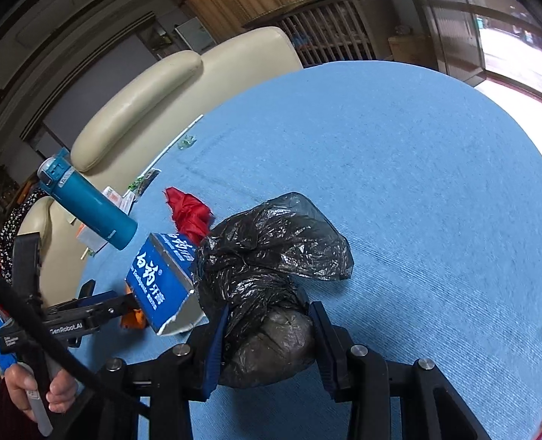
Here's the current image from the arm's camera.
[request] Give the depth of the cream sofa at (x=173, y=91) relative to the camera.
[reply] Approx. 23.8 inches.
[request] I'd like to know the distance between pixel (x=368, y=163) and the knotted black plastic bag at (x=267, y=265).
[reply] Approx. 6.2 inches.
[request] How far from the camera would you say the knotted black plastic bag at (x=267, y=265) is?
[reply] Approx. 4.5 inches.
[request] The toothpaste box at (x=161, y=280) is it farther from camera than pixel (x=264, y=318)? (Y/N)
[reply] Y.
[request] Checking: how far is pixel (x=368, y=163) from my camera right now?
[reply] Approx. 8.3 inches.
[request] What's the z-distance of pixel (x=423, y=273) from the camera?
[reply] Approx. 5.0 inches.
